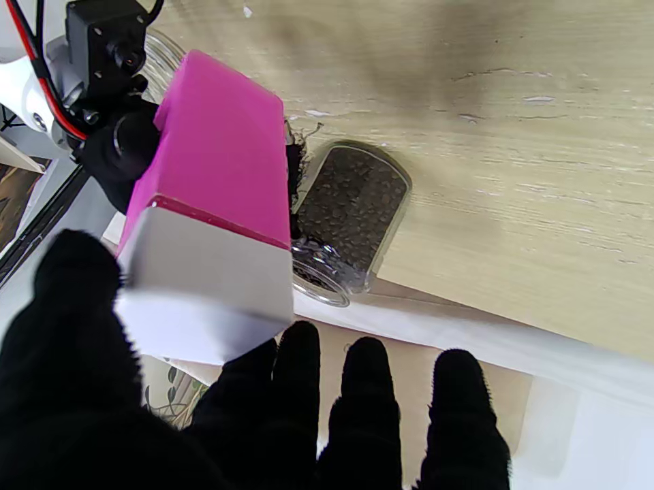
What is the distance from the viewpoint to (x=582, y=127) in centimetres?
28.1

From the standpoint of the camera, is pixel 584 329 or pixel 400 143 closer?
pixel 400 143

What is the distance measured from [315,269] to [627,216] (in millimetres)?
254

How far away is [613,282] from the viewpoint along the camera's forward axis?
1.349 feet

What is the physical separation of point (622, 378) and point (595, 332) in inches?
2.82

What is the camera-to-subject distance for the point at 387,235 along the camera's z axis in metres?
0.36

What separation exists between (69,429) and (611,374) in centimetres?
63.5

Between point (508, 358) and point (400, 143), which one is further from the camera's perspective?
point (508, 358)

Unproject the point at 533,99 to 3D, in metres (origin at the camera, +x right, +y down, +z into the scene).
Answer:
(0.138, -0.099, 0.276)

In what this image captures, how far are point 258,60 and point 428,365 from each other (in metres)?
0.51

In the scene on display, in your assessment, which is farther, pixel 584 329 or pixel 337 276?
pixel 584 329

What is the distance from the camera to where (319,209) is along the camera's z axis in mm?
347

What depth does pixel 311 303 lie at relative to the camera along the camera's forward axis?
2.585ft

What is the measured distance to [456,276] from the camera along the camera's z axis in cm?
54.1

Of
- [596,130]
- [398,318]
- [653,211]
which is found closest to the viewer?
[596,130]

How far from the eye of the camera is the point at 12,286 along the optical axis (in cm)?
204.0

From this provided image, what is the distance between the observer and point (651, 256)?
361mm

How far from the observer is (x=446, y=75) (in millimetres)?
282

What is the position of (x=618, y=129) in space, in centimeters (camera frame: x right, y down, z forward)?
(18.8, -7.5, 27.1)

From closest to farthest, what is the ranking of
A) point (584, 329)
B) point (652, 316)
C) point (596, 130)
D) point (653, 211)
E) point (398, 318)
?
point (596, 130)
point (653, 211)
point (652, 316)
point (584, 329)
point (398, 318)

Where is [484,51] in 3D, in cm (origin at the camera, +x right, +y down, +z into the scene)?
(10.0, -12.5, 25.9)

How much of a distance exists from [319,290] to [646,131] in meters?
0.28

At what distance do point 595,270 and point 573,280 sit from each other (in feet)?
0.10
